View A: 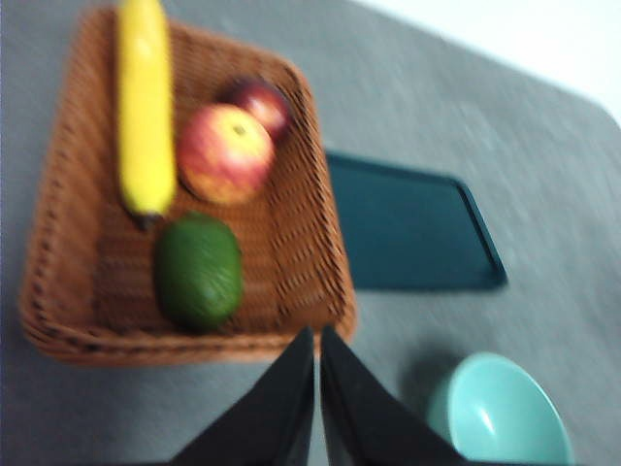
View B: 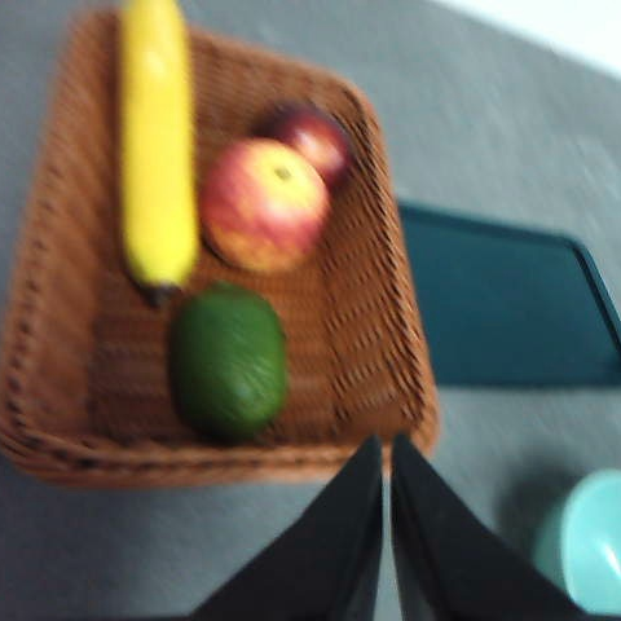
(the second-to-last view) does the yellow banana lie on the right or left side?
left
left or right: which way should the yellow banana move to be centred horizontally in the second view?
right
